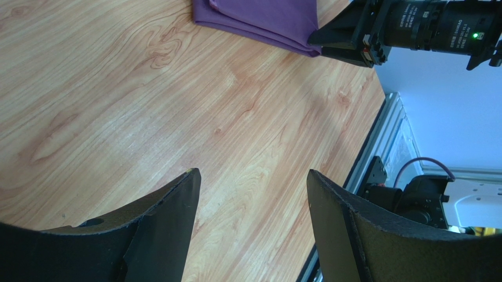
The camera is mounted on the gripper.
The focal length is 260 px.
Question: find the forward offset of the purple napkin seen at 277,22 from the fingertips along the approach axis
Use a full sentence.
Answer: Projected onto the approach axis, the distance from the fingertips to the purple napkin seen at 277,22 comes to 25.7 cm.

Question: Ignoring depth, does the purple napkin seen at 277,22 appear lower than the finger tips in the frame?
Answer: No.

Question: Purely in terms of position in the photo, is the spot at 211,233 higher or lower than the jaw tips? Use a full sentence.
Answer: In the photo, the spot at 211,233 appears lower than the jaw tips.

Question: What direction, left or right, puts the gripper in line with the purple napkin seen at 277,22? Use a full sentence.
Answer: Relative to the end effector, the purple napkin seen at 277,22 falls on the right.

